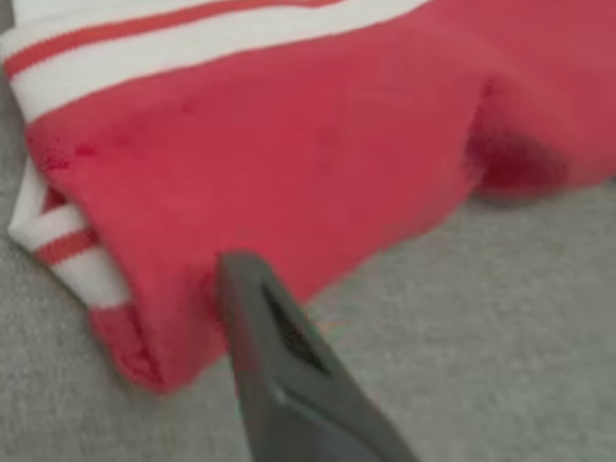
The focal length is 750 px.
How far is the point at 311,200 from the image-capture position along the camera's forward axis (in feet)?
0.464

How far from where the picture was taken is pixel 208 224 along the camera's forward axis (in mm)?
125

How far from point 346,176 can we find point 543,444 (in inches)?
2.43

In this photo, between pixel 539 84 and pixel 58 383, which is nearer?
pixel 58 383

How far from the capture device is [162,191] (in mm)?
123

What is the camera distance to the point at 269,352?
8.8 cm

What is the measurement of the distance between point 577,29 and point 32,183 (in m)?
0.157

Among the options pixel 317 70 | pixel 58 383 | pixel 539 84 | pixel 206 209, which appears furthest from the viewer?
pixel 539 84

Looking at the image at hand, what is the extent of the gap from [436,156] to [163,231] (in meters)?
0.064

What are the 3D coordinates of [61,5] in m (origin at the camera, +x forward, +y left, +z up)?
(0.134, 0.045, 0.043)

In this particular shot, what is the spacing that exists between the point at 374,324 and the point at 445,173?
36 millimetres

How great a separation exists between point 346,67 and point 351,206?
0.097ft

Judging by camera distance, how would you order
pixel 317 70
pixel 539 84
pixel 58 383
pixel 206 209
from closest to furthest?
pixel 58 383
pixel 206 209
pixel 317 70
pixel 539 84

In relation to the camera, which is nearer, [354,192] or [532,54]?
[354,192]

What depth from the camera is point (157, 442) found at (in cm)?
11.0

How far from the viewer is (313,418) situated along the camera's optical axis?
0.080 metres

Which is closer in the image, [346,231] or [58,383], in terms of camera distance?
[58,383]

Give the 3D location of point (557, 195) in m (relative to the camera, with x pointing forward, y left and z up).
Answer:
(0.199, -0.057, 0.008)

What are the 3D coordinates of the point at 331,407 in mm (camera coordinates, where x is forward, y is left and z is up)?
(81, -2, -18)

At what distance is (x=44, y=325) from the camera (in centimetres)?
10.8

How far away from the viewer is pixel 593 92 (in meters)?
0.193

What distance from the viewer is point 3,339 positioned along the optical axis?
103 millimetres

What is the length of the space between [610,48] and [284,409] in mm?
173
